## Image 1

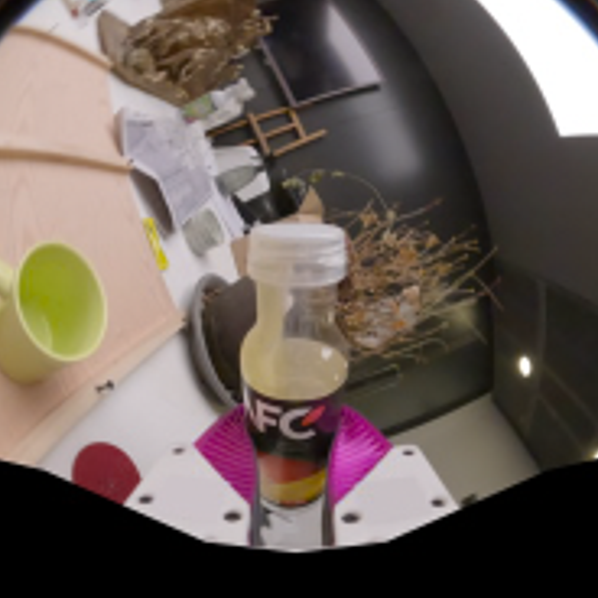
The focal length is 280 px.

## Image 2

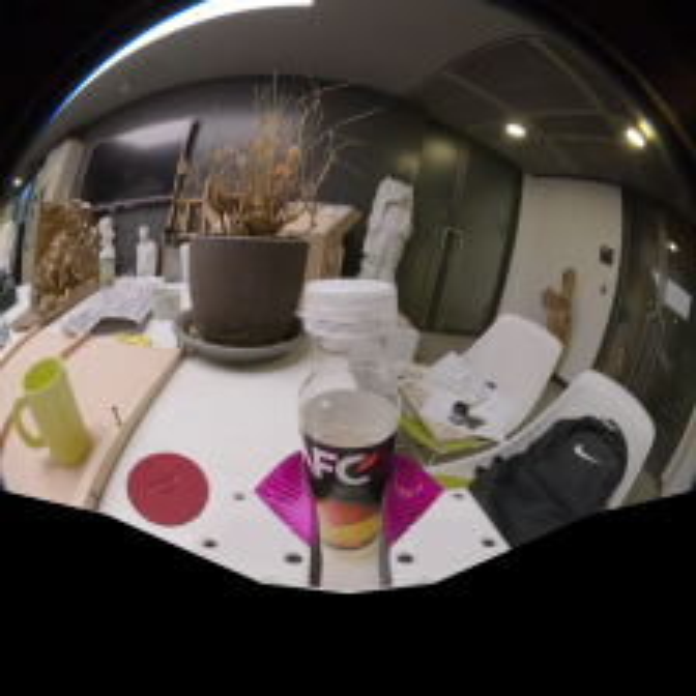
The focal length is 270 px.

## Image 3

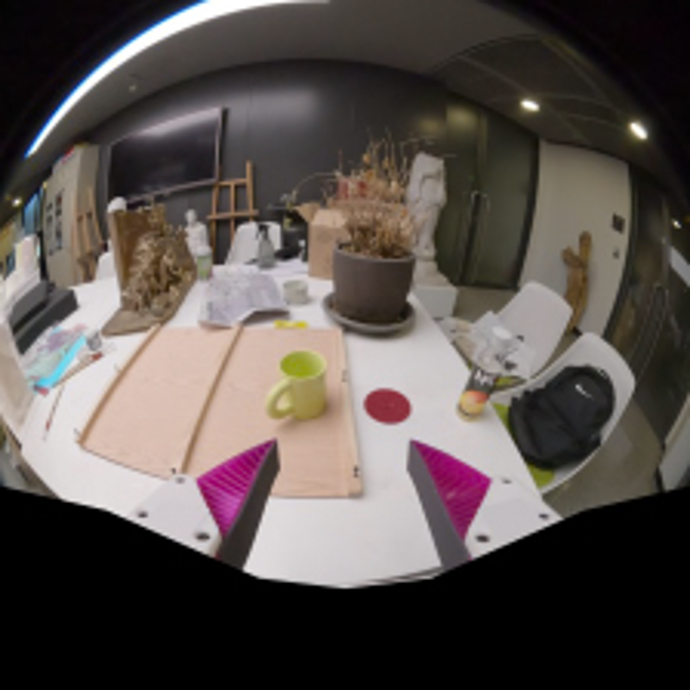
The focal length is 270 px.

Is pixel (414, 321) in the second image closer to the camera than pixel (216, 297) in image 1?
No

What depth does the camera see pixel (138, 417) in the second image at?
24 cm

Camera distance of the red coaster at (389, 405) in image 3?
49 cm

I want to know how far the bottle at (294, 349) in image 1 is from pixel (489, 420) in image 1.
416 cm

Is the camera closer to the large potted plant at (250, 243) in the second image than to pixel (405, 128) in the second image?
Yes

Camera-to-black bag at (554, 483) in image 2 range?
38 cm

